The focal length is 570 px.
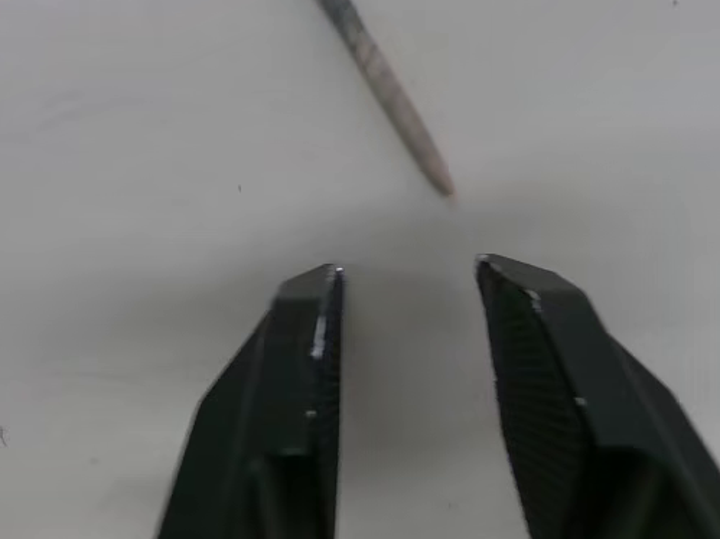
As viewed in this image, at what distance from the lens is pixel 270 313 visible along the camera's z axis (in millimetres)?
76

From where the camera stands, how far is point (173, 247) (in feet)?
0.33

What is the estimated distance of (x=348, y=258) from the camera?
102mm

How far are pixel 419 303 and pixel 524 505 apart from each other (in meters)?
0.04

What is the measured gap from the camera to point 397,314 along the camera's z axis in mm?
101

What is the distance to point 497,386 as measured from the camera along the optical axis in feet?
0.29

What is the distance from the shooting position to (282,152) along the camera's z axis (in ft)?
0.34

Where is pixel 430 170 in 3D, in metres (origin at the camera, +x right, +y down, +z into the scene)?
(0.013, -0.018, 0.103)

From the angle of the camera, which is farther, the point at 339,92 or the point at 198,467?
the point at 339,92

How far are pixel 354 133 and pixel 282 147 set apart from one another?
1.3cm

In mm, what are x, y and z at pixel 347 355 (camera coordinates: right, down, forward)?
(-2, 15, 100)

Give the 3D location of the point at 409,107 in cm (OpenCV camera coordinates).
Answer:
(0.9, -3.0, 10.2)

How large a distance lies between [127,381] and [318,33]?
7.1cm

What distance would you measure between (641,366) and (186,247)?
0.244 feet

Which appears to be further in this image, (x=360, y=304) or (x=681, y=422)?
(x=360, y=304)

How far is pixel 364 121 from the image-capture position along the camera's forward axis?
103 mm

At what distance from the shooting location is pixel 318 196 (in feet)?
0.34

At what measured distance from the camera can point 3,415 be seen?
10.0 cm

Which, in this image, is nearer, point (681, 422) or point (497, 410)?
point (681, 422)

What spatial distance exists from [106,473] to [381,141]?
2.99 inches
